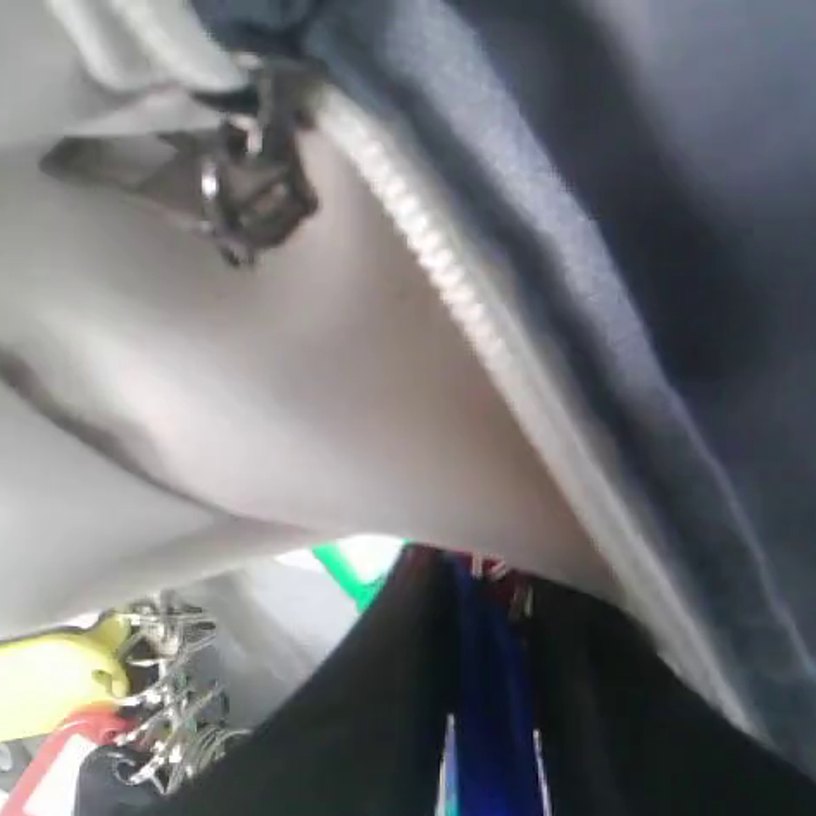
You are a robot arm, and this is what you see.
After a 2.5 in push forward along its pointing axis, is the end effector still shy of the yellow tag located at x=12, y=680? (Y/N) N
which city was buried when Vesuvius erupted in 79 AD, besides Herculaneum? Pompeii was buried in that eruption.
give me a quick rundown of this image A blurry close-up of an open zipper on dark and pale grey fabric, with colourful tags and metal rings at the lower left and a dark shape with a blue strip at the bottom.
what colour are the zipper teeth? The zipper teeth are white or off-white.
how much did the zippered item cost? I can't tell its price from the photo.
